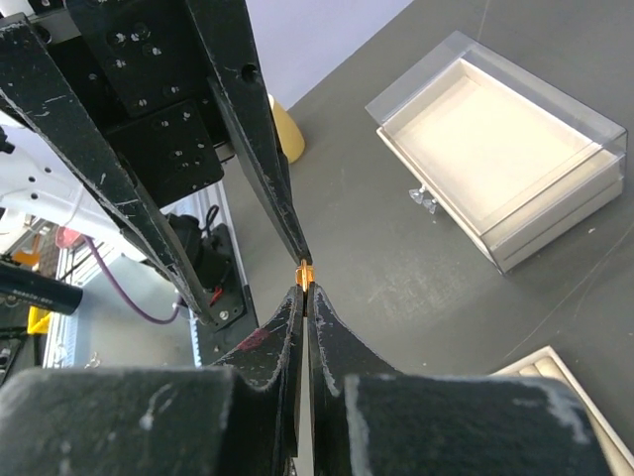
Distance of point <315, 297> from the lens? In this image, the depth of point <315, 297> is roughly 12.7 cm.
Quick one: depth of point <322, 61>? The range from the camera to point <322, 61> is 76.3 cm.
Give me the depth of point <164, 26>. The camera's distance to point <164, 26> comes out to 14.7 cm.
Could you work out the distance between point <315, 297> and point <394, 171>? The distance separating point <315, 297> and point <394, 171> is roughly 44.6 cm.
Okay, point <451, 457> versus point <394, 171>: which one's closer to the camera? Of point <451, 457> and point <394, 171>, nearest the camera position is point <451, 457>.
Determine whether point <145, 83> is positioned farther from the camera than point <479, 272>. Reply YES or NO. NO.
